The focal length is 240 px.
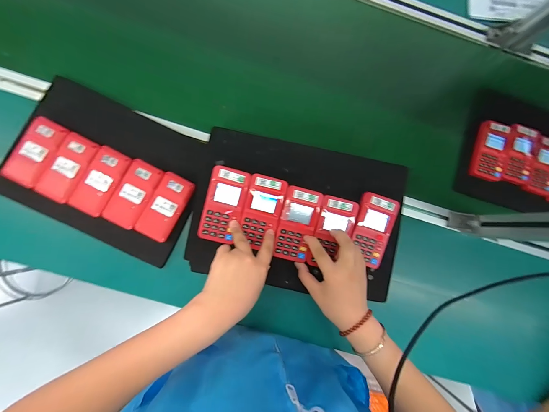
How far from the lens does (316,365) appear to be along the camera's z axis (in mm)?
359

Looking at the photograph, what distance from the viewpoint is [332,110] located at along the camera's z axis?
77.2 centimetres

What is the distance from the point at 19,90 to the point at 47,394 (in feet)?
1.799

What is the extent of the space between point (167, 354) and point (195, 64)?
0.745 m

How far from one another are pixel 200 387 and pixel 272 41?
0.863 m

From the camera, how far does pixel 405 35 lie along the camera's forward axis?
2.028ft

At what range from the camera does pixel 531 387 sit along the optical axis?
0.534m

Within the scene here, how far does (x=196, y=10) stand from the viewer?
641 mm

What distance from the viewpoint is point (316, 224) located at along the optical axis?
396 mm

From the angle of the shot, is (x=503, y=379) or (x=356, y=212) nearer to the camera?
(x=356, y=212)

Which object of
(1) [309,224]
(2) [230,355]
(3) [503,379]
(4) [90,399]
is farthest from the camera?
(3) [503,379]

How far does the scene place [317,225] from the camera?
39.7cm

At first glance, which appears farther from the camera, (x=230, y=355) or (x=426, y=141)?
(x=426, y=141)

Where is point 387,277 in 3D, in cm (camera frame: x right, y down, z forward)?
(20.5, 13.0, 43.1)

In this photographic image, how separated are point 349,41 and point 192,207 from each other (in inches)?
26.05

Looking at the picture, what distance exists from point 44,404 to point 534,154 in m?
0.868

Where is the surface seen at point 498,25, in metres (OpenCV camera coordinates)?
(0.510, -0.411, 0.540)

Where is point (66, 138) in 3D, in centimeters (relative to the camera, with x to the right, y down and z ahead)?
(-38.0, -12.3, 43.1)

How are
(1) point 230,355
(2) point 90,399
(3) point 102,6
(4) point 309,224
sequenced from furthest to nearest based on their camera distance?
1. (3) point 102,6
2. (4) point 309,224
3. (1) point 230,355
4. (2) point 90,399

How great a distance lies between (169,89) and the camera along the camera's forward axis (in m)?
0.689

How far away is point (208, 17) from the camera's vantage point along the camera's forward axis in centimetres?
66.4

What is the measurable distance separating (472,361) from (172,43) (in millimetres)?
1194
